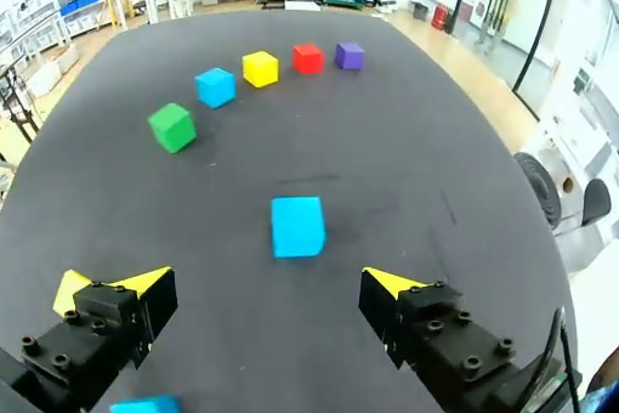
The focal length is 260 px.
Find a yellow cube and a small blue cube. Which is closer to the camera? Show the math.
Yellow cube: pixel (260, 66), depth: about 27.2 cm
Small blue cube: pixel (297, 215), depth: about 15.8 cm
Compare the depths: 15.8 < 27.2
Answer: small blue cube
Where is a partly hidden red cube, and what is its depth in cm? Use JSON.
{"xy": [308, 57], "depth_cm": 29.6}
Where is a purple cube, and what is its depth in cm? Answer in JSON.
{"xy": [348, 57], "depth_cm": 31.3}
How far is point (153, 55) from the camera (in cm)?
35.9
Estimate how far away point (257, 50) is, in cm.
35.5
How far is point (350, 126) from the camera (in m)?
0.253
